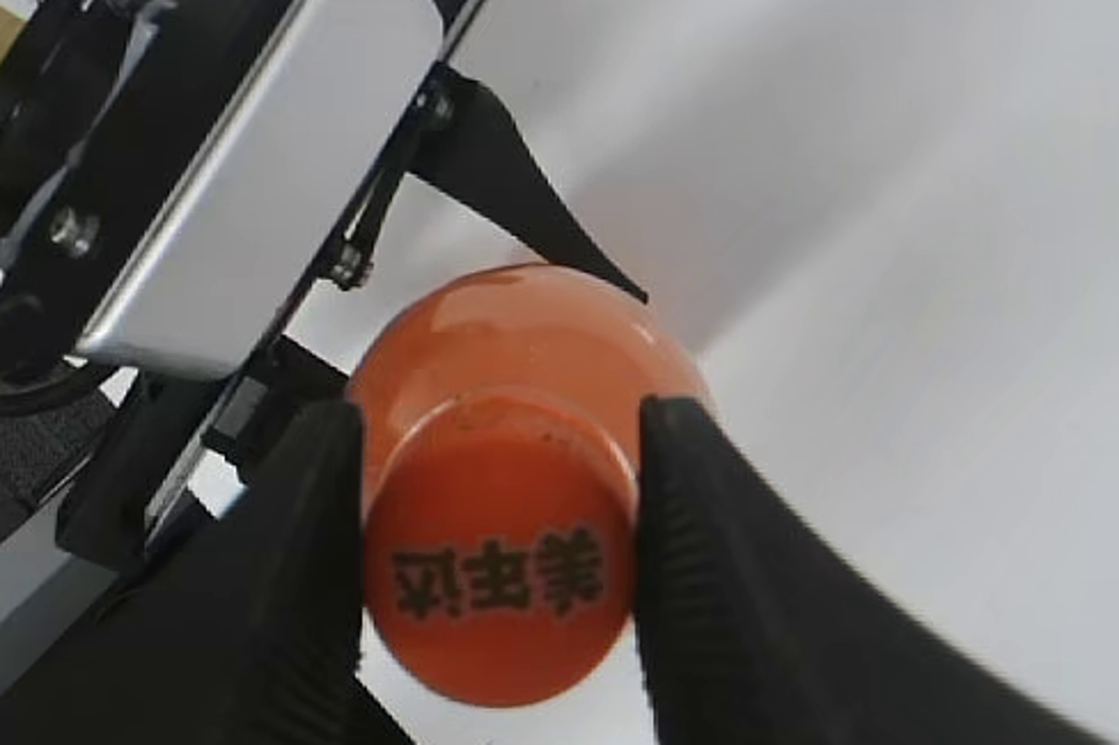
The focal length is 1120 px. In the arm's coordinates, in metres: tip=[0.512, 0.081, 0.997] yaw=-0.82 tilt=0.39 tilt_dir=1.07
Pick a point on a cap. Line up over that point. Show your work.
Cap: at (501, 601)
Where the gripper would land: (506, 488)
Error right in the picture ≈ 0.000 m
Error up in the picture ≈ -0.010 m
Picture right, in the arm's axes = (cos(yaw), sin(yaw)) = (cos(-0.82), sin(-0.82)) = (0.682, -0.731)
Picture up, in the arm's axes = (-sin(yaw), cos(yaw)) = (0.731, 0.682)
Move = error right × picture right + error up × picture up = 0.000 × (0.682, -0.731) + (-0.010) × (0.731, 0.682) = (-0.007, -0.007) m
Target = tip + move = (0.512, 0.081) + (-0.007, -0.007) = (0.505, 0.074) m
Distance to move = √((-0.007)² + (-0.007)²) = 0.010 m
Lined up to begin with (within 0.02 m)? 0.010 < 0.02, so yes
